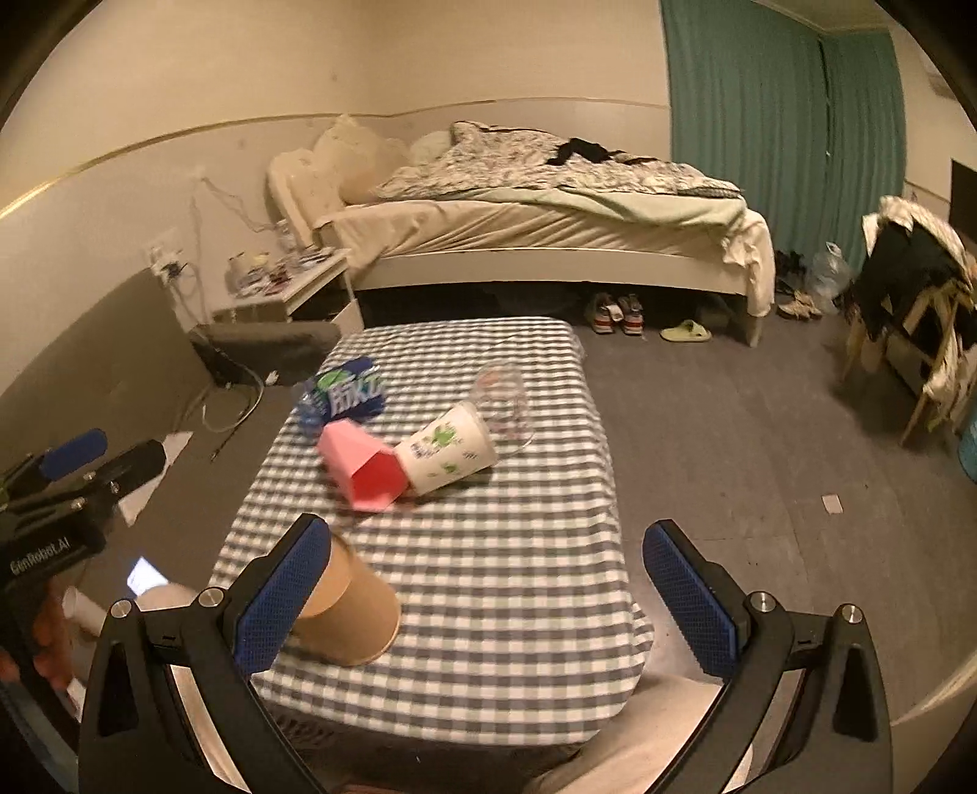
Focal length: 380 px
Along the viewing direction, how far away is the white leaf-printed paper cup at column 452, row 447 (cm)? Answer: 33.3
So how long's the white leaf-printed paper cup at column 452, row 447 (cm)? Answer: 8.4
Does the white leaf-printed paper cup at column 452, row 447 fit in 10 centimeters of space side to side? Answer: yes
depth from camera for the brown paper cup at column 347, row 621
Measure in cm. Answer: 20.7
